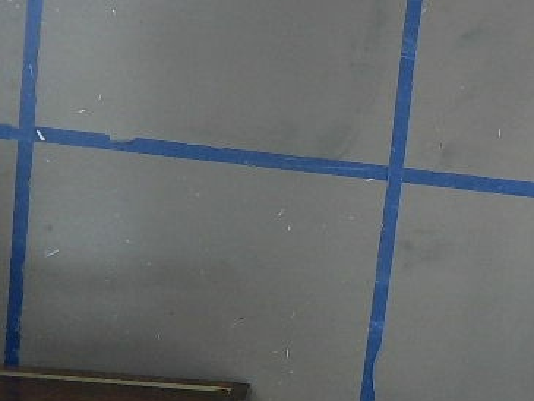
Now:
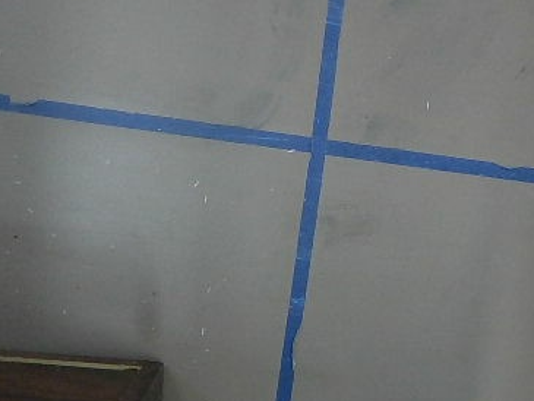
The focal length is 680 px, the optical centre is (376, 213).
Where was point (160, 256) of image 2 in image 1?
[247, 282]
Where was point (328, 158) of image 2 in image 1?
[404, 186]
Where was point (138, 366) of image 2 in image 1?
[228, 387]
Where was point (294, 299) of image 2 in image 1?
[374, 322]
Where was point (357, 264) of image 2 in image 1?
[434, 287]
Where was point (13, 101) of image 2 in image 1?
[113, 140]
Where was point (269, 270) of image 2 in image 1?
[350, 294]
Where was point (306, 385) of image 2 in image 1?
out of view
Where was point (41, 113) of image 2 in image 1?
[138, 150]
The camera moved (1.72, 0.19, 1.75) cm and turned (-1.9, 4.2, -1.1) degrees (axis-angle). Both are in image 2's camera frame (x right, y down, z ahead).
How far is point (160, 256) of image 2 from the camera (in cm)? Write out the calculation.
Match in image 1: (247, 282)
Lens distortion: small
Corrected for the turn = (247, 282) rotated by (1.9, -4.2, 1.1) degrees = (194, 257)
Shift in x = 194 - 160 = 34 px
Pixels from centre = 194 - 376 = -182 px
Depth = (focal length × move right - pixels from centre × move ahead) / shift = (680 × 1.72 - (-182) × 1.75) / 34 = (1169.6 - (-318.5)) / 34 = 1488.1 / 34 = 43.8 cm
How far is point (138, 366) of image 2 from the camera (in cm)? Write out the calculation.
Match in image 1: (228, 387)
Lens distortion: small
Corrected for the turn = (228, 387) rotated by (1.9, -4.2, 1.1) degrees = (173, 363)
Shift in x = 173 - 138 = 35 px
Pixels from centre = 173 - 376 = -203 px
Depth = (focal length × move right - pixels from centre × move ahead) / shift = (680 × 1.72 - (-203) × 1.75) / 35 = (1169.6 - (-355.25)) / 35 = 1524.85 / 35 = 43.6 cm
